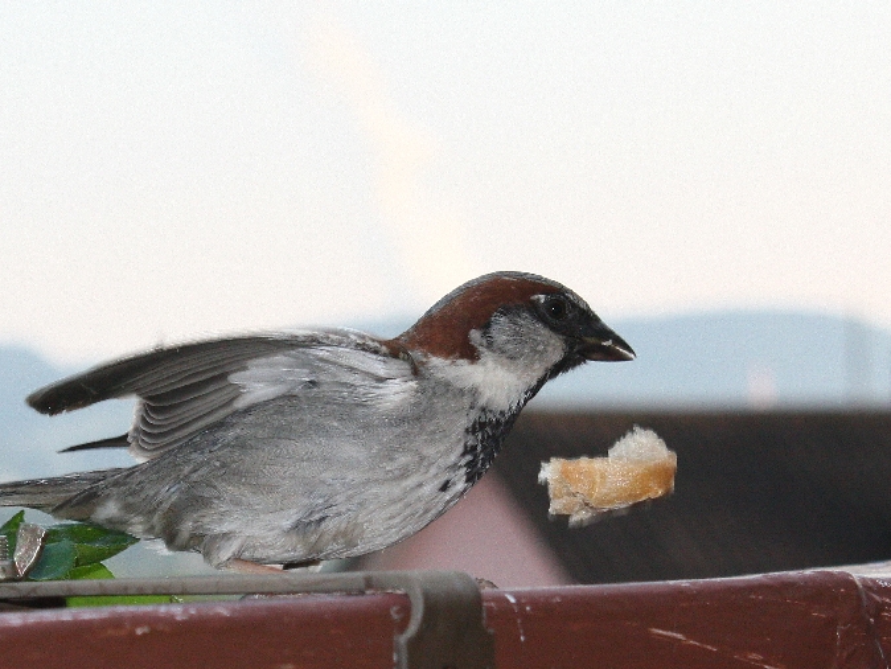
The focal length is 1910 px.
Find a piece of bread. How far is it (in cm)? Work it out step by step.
Pixel: (610, 477)
Edges: (550, 497), (677, 456)
Size in pixels = sqrt((677 - 550)**2 + (497 - 456)**2) = 133 px
Actual size ~ 3.0 cm
Distance = focal length * actual size / size in pixels = 1910 * 3.0 / 133 = 43.1 cm
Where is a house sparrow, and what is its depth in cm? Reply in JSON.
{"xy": [313, 426], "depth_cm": 41.1}
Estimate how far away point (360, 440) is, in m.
0.409
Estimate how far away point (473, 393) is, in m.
0.423
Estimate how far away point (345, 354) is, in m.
0.409
